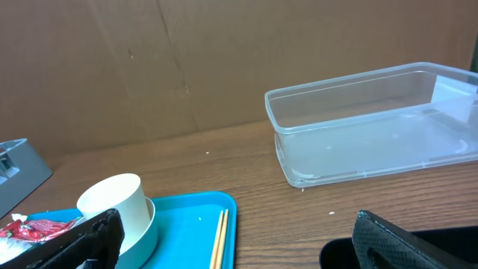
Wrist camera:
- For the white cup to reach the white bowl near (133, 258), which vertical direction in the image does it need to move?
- Down
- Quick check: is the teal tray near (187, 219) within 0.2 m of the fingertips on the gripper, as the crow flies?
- Nope
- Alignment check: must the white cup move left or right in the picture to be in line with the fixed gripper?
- Right
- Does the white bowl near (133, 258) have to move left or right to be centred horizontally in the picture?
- Right
